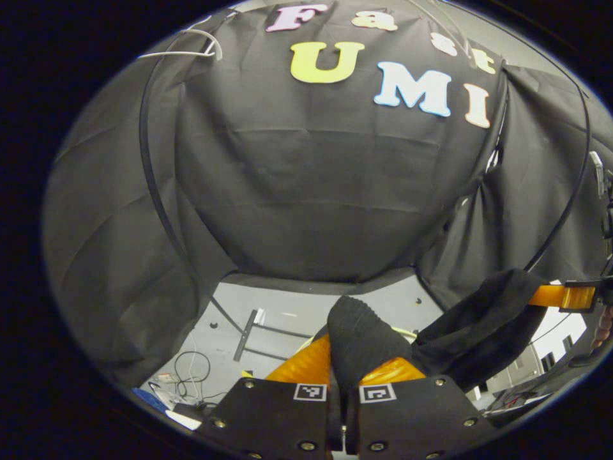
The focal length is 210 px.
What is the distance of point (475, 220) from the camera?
891 millimetres

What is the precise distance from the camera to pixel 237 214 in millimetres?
1002

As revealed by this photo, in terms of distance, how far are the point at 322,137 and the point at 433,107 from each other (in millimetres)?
570

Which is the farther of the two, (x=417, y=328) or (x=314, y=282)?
(x=314, y=282)

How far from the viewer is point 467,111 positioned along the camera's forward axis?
0.607 metres

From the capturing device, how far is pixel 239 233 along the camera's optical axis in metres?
1.067

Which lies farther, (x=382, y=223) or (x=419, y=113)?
(x=382, y=223)

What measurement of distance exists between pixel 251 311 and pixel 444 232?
128.2cm

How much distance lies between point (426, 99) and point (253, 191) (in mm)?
966

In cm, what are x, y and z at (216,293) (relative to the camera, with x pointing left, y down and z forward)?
(60.6, 45.9, 119.2)

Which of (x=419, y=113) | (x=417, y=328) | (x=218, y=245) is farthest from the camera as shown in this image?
(x=218, y=245)

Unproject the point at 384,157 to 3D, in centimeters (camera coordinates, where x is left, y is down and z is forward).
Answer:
(-33.4, -37.0, 80.3)

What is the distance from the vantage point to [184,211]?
0.913 meters

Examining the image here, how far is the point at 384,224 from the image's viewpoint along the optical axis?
974mm

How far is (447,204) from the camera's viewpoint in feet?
2.991

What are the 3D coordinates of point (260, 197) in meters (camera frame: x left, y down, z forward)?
(0.221, -0.172, 0.945)

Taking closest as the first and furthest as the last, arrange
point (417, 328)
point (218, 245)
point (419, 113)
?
point (419, 113), point (417, 328), point (218, 245)

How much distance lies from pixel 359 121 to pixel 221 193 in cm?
74.4

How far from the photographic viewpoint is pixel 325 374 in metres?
0.088

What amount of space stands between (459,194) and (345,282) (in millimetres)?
923

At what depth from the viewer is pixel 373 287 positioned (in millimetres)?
1155

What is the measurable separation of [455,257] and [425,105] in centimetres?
100.6
